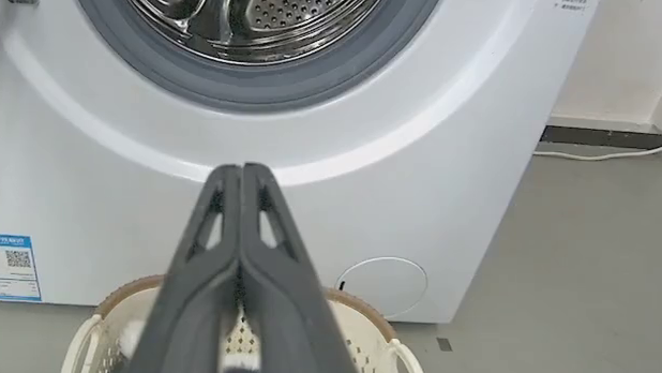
How far off is the spot at (194, 53) from whoever took this picture?
(a) 49.1 centimetres
(b) 71.9 centimetres
Answer:
a
Tell me how far it is between the spot at (517, 60) and the spot at (533, 41). (Unit: centimetres)
Answer:
2.1 centimetres.
Estimate the distance between the camera and the spot at (446, 184).
(a) 26.1 centimetres
(b) 57.2 centimetres
Answer:
b
What depth does the camera see the spot at (103, 120) at?
(a) 78.7 centimetres
(b) 48.8 centimetres
Answer:
b
Say whether the spot at (376, 223) is located less than 90 centimetres from the camera that shot this.
(a) No
(b) Yes
Answer:
b
closer to camera: the spot at (646, 358) or the spot at (517, 60)?
(a) the spot at (517, 60)
(b) the spot at (646, 358)
Answer:
a
